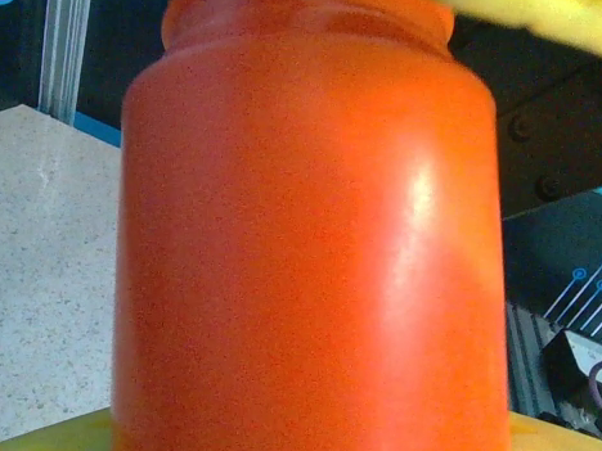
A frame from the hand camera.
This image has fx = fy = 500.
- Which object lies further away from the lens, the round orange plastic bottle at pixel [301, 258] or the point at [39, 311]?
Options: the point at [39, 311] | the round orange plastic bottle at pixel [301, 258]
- the point at [39, 311]
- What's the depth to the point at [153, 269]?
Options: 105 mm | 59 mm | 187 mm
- 59 mm
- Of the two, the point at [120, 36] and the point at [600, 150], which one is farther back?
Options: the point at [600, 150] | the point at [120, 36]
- the point at [120, 36]
